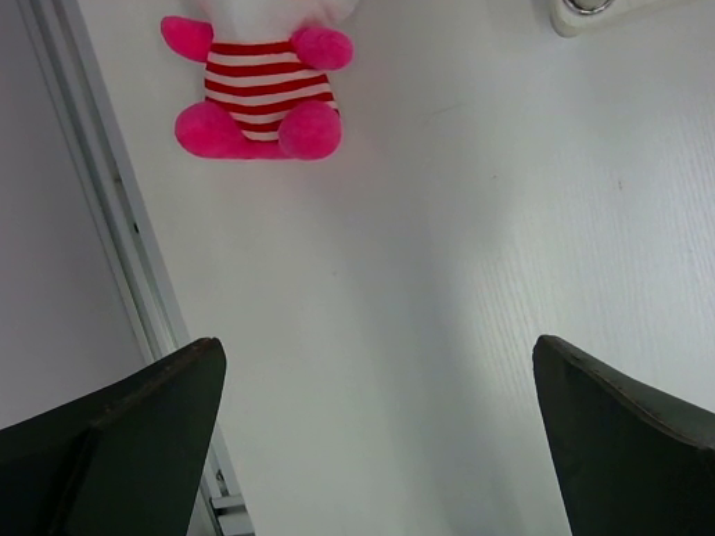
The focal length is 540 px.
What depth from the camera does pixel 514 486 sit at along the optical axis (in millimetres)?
421

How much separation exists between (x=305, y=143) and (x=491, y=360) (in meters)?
0.21

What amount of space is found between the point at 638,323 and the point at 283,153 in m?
0.28

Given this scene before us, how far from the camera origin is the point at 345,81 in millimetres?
393

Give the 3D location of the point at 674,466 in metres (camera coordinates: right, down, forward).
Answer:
(0.046, 0.029, 0.076)

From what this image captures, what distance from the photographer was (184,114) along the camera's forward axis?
34.4 cm

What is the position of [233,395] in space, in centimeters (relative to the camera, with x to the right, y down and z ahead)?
(-10.3, 10.6, 45.2)

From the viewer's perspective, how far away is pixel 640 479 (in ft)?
0.28

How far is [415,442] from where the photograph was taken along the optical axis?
1.411 feet

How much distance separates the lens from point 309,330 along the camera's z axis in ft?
1.41

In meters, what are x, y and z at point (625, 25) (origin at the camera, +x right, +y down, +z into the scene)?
(0.177, -0.160, 0.354)

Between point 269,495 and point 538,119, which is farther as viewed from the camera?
point 269,495

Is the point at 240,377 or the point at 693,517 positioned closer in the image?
the point at 693,517

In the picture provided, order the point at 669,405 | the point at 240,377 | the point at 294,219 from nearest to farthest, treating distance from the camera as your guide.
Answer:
the point at 669,405 < the point at 294,219 < the point at 240,377

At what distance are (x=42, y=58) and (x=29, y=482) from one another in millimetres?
482

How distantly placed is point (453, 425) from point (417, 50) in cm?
28.2

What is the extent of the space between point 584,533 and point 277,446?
1.222ft

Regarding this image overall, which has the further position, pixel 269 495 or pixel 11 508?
pixel 269 495

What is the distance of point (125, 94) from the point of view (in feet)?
1.40

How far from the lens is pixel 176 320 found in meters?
0.46

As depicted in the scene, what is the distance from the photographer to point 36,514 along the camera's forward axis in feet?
0.23

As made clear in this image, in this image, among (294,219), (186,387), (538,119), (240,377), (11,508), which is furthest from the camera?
(240,377)

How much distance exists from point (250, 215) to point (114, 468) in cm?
34.4
